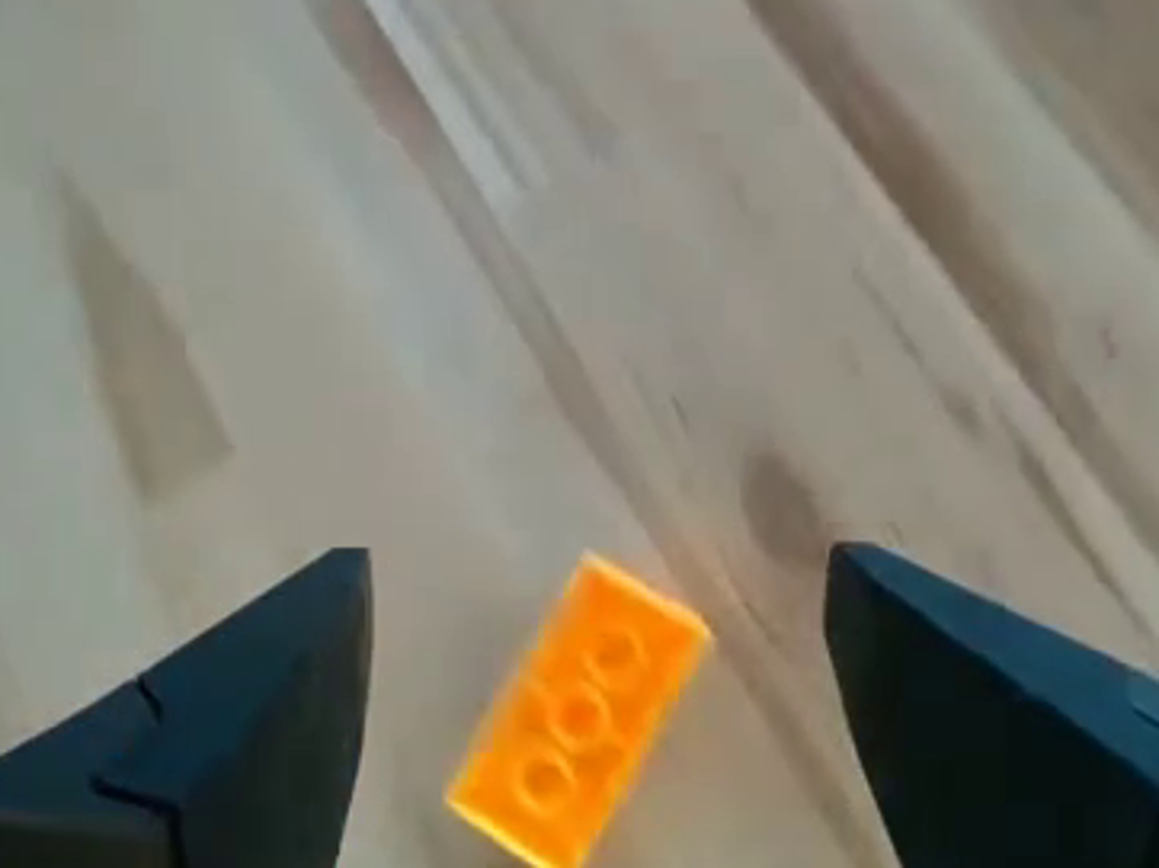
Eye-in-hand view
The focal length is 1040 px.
The small orange block located at 574,722 width?
Answer:
3.4 centimeters.
What's the distance from my viewpoint to the small orange block located at 574,722?
Answer:
23.4 centimeters.
What's the overall length of the small orange block located at 574,722?
Answer:
6.5 centimeters.
